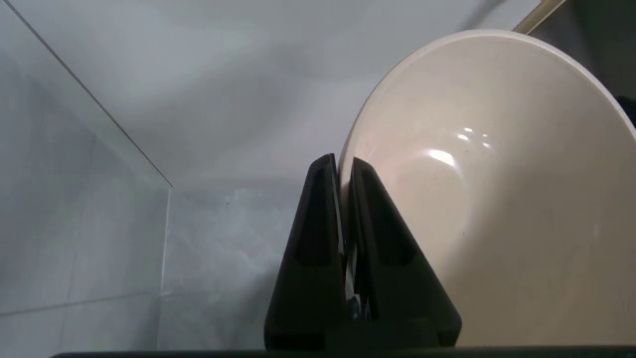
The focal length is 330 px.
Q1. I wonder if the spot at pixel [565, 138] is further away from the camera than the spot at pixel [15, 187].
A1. no

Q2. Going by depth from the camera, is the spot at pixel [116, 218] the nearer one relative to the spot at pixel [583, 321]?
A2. no

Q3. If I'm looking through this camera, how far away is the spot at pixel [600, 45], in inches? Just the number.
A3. 22.1

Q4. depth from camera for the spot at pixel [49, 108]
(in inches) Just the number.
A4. 13.1

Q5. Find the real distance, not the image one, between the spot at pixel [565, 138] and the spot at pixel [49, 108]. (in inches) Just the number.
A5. 17.5

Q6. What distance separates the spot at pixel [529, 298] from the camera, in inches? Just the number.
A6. 6.8

